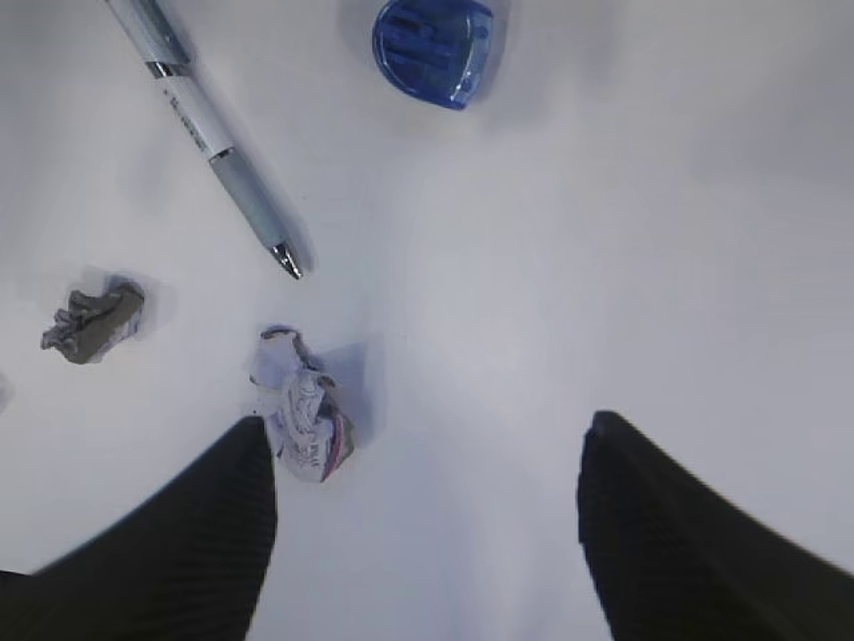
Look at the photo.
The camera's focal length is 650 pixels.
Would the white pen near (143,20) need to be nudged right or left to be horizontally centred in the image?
Right.
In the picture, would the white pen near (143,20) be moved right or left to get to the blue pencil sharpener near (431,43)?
Right.
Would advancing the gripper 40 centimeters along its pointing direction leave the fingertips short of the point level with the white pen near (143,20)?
No.
